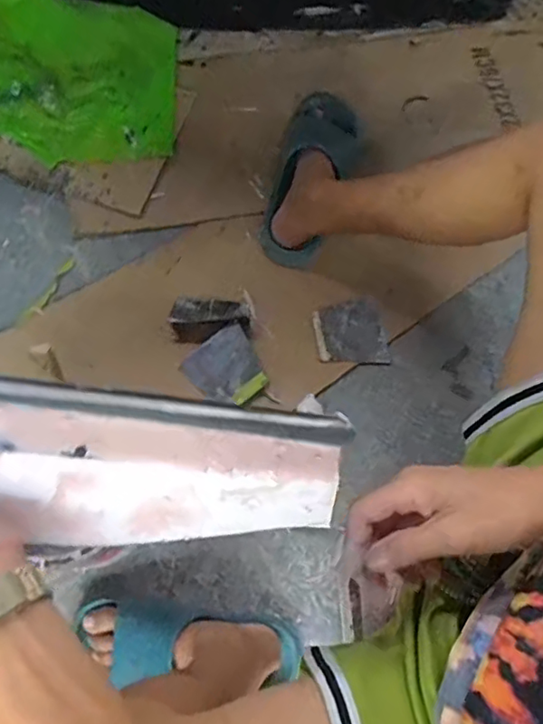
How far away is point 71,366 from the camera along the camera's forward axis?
79.6 cm

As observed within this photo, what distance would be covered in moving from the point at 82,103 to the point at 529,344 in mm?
765

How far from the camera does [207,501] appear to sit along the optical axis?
33.1 cm

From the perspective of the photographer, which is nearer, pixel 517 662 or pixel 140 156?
pixel 517 662

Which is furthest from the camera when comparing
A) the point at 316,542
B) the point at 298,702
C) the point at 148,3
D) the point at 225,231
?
the point at 148,3

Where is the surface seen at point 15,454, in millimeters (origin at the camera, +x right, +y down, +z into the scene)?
(-141, 51, 308)

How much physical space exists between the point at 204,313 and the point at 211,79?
0.442m

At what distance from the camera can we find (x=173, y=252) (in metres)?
0.855

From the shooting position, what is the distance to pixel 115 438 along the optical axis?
31.9 centimetres

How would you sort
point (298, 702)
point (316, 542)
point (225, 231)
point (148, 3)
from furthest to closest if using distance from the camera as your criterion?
point (148, 3), point (225, 231), point (316, 542), point (298, 702)

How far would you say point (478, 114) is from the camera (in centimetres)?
96.6

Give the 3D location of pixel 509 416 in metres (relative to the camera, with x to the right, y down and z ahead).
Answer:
(0.208, 0.048, 0.502)

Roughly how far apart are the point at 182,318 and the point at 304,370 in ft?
0.622

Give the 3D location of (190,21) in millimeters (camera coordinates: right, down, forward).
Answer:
(-141, -590, 983)

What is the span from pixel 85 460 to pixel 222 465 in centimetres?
7.7

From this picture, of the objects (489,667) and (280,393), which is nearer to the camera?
(489,667)

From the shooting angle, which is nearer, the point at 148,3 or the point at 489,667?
the point at 489,667

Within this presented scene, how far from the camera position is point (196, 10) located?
97.1 cm

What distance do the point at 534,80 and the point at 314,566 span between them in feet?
2.871

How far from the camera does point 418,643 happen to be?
0.414 meters

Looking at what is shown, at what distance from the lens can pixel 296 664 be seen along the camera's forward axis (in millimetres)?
653

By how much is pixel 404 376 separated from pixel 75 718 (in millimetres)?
637

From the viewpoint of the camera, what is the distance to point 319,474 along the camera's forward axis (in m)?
0.333
